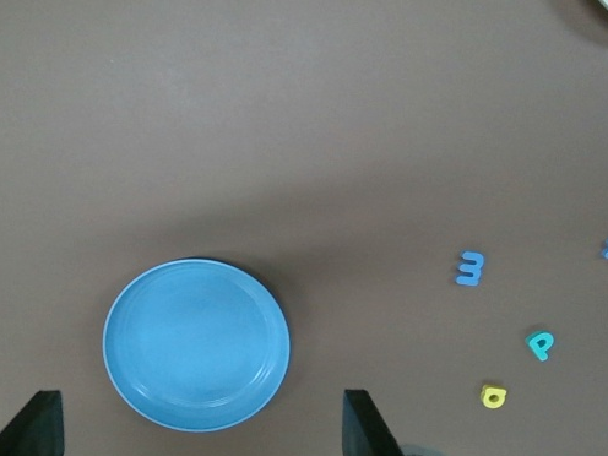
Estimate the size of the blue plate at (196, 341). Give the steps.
True size ≈ 19.8 cm
Opposite edges: (103, 345), (288, 345)
Apparent size = 288 − 103 = 185 px
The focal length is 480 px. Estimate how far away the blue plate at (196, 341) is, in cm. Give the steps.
Distance from the camera = focal length × true size / apparent size = 480 × 19.8 / 185 = 51.4 cm
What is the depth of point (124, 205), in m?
0.498
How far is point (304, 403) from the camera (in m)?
0.541
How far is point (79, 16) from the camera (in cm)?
46.3
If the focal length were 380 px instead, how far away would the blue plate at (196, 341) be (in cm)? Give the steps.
Distance from the camera = focal length × true size / apparent size = 380 × 19.8 / 185 = 40.7 cm
